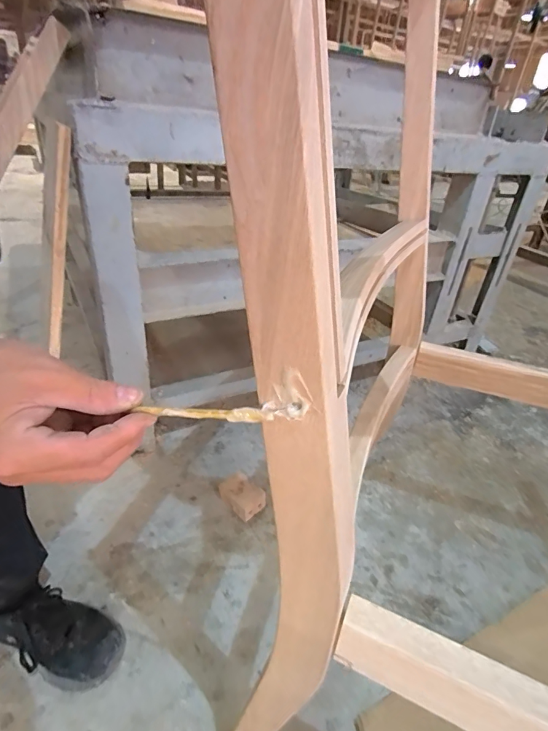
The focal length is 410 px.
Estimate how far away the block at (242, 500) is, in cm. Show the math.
Opposite edges: (227, 477), (258, 513)
True size ≈ 10.0 cm
Size in pixels = √((258 − 227)² + (513 − 477)²) = 48 px
Depth = focal length × true size ÷ size in pixels = 410 × 10.0 ÷ 48 = 85.4 cm
